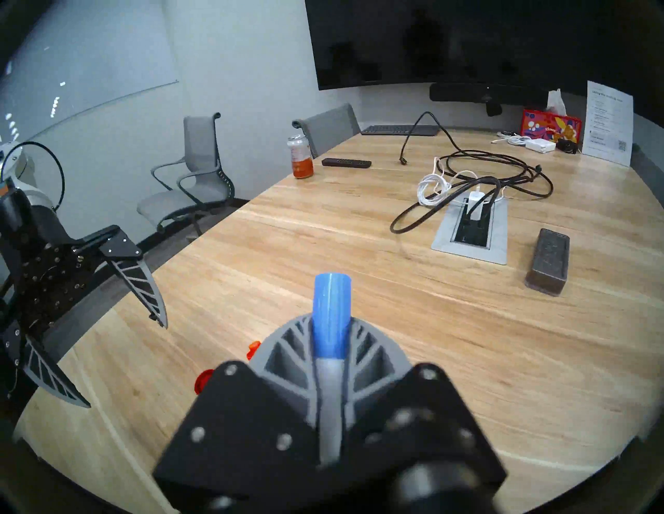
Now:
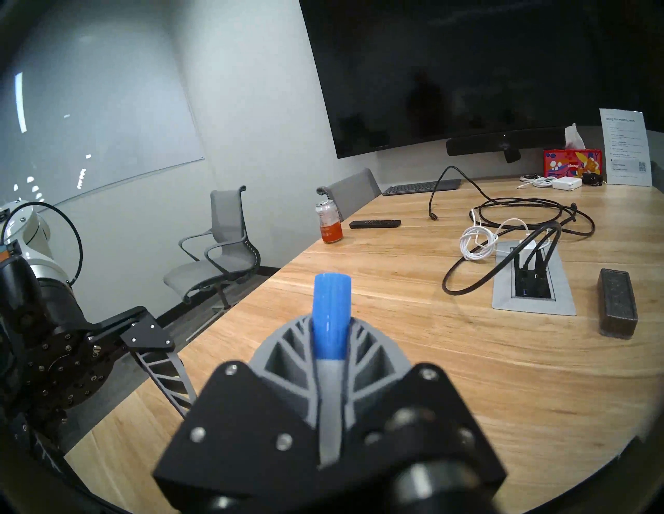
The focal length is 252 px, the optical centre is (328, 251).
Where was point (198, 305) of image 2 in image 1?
[173, 235]
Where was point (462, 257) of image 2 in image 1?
[417, 202]
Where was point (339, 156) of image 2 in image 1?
[321, 87]
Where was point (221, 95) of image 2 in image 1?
[201, 15]
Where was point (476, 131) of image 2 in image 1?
[460, 79]
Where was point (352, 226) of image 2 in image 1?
[324, 163]
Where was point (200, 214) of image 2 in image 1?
[173, 140]
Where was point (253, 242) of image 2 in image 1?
[227, 173]
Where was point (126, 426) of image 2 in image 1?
[104, 337]
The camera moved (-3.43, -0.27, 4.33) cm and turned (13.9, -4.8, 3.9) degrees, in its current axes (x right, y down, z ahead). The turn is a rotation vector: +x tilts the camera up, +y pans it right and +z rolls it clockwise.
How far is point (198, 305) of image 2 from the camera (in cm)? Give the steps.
In image 1: (173, 235)
Lens distortion: too large to triangulate
Depth by eye ≈ 214.1 cm
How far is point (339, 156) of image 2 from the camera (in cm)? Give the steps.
In image 1: (321, 87)
Lens distortion: too large to triangulate
Depth by eye ≈ 129.8 cm
